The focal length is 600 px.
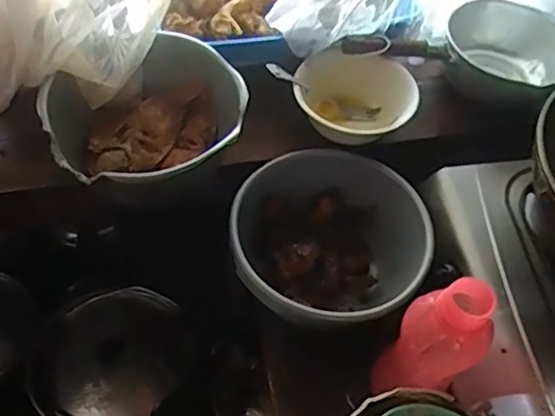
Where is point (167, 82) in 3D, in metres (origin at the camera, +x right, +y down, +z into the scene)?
(-0.143, -0.161, 0.773)

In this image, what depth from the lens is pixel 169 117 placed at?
0.766 metres

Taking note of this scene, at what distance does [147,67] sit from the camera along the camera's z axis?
0.758 m

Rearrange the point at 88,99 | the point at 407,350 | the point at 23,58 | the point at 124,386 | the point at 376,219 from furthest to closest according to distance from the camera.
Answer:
the point at 124,386, the point at 376,219, the point at 88,99, the point at 23,58, the point at 407,350

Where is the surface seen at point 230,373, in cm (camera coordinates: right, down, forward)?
(-10.1, 35.4, 124.4)

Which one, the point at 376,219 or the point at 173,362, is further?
the point at 173,362

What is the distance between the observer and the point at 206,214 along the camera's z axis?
1324mm

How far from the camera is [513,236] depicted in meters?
0.745

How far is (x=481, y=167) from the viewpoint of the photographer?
796 millimetres

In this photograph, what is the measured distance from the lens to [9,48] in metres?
0.658

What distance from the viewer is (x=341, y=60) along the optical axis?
828 millimetres

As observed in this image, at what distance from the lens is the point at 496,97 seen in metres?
0.792

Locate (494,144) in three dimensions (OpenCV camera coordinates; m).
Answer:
(0.273, -0.079, 0.798)

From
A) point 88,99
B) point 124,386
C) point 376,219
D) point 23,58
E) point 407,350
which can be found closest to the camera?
point 407,350

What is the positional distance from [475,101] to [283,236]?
303 millimetres

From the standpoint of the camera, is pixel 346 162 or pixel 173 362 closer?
pixel 346 162

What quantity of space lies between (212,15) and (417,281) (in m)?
0.463

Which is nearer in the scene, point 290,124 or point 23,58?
point 23,58

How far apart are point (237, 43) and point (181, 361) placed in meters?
0.729

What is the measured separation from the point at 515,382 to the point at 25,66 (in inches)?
25.08

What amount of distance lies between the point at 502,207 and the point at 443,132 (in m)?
0.127

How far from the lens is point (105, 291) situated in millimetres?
1390

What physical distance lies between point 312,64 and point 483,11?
0.894ft
